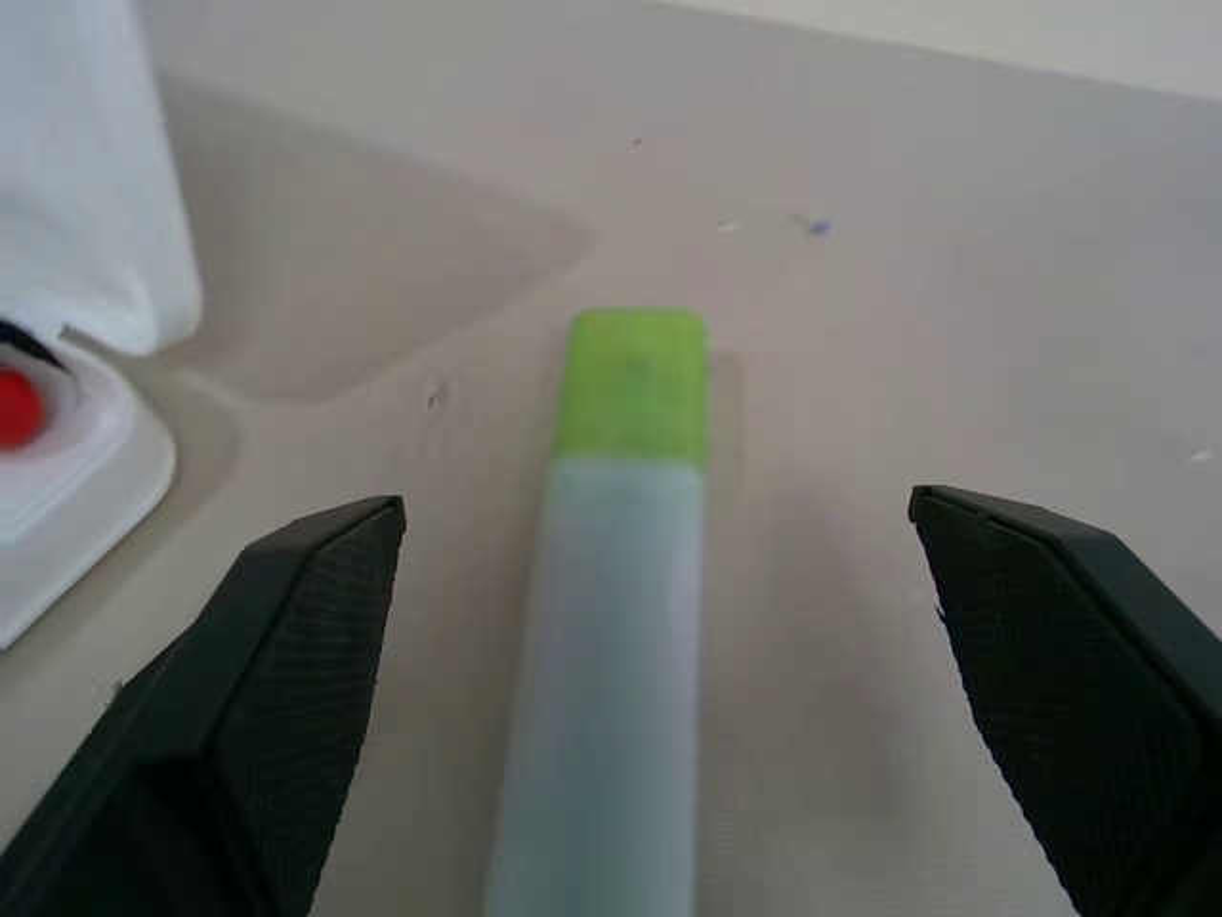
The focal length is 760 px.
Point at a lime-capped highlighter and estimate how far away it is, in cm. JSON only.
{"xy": [596, 831], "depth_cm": 10.4}
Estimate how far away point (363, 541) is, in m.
0.09
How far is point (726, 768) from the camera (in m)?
0.12
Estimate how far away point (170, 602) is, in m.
0.14
